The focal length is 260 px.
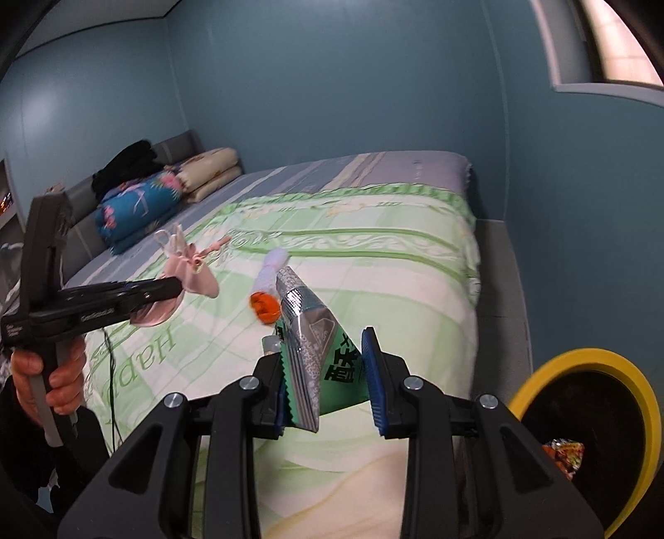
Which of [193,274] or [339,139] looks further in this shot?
[339,139]

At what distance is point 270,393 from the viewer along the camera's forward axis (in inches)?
2.98

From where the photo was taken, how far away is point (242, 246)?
0.691m

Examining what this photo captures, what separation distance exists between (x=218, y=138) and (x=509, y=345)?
102.07 inches

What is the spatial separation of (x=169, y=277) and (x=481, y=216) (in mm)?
1759

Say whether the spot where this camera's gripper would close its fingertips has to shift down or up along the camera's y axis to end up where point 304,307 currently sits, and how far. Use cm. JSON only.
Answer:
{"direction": "up", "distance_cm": 2.2}

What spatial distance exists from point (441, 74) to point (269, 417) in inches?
65.48

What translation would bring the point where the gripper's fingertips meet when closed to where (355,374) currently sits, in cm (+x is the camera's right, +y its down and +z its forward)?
(0.8, 0.6, -3.2)

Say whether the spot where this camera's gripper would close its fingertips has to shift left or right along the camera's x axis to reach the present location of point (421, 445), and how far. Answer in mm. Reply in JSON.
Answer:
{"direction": "right", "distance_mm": 22}

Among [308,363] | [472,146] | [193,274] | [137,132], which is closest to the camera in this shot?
[308,363]

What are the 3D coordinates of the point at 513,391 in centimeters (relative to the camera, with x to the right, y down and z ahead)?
(60.5, 40.2, 61.7)

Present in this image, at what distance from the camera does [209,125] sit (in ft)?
6.290

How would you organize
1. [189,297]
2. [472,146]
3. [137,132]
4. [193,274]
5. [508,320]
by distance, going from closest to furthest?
[193,274] → [189,297] → [508,320] → [472,146] → [137,132]

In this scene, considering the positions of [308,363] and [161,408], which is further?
[308,363]

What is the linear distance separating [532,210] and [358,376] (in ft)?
3.774

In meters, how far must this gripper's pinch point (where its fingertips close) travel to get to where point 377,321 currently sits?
0.225

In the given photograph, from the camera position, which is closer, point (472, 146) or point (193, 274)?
point (193, 274)

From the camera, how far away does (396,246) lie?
47.2 cm

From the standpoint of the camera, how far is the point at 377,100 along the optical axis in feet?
4.338

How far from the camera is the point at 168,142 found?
1.836 meters

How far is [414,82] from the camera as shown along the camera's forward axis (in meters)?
1.152

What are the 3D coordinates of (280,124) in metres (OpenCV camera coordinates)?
(-0.389, -1.106, 1.687)

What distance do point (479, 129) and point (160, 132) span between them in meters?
2.667

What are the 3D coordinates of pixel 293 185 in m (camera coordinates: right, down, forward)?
(-0.200, -0.441, 1.271)

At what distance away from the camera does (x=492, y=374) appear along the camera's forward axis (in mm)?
702

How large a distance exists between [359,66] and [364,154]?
0.615m

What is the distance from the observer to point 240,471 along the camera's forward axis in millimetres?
43
